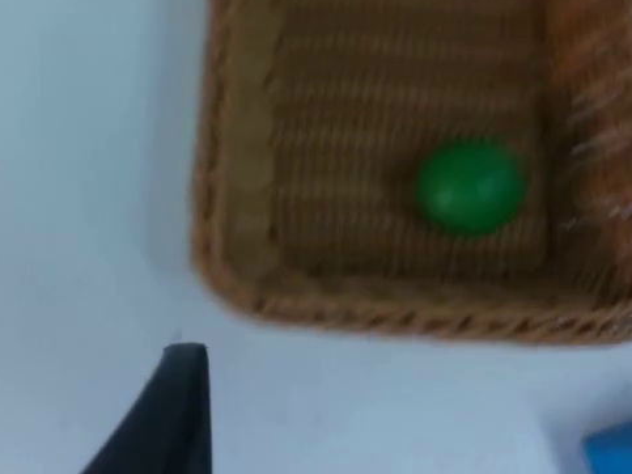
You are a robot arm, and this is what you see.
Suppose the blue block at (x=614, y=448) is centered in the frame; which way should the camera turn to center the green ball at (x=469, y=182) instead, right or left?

Left

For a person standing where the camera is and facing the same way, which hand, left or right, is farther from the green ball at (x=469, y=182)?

Left

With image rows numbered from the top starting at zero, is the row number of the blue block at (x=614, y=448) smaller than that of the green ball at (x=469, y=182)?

No

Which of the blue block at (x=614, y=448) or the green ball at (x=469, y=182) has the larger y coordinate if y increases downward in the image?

The blue block

